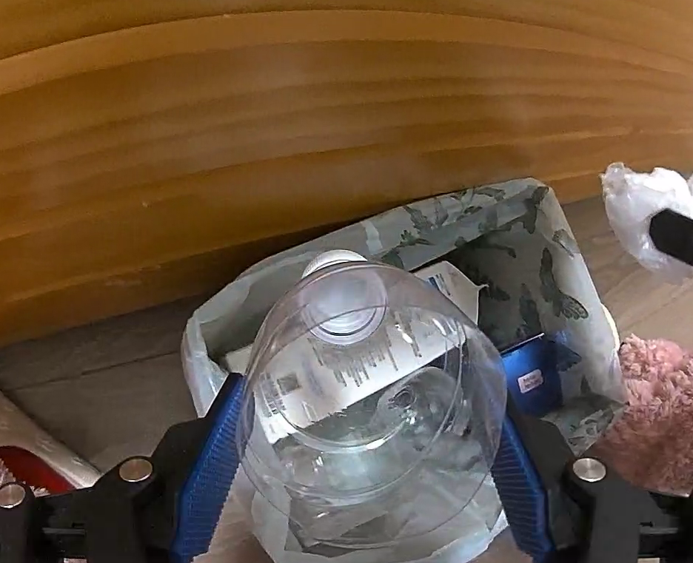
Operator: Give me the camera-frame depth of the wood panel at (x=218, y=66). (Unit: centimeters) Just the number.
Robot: 10.7
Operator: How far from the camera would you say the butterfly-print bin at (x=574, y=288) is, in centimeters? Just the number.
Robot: 29.7
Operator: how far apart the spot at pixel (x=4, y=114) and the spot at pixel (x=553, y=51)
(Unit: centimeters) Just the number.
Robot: 18.2
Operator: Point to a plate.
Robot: Not in the image.
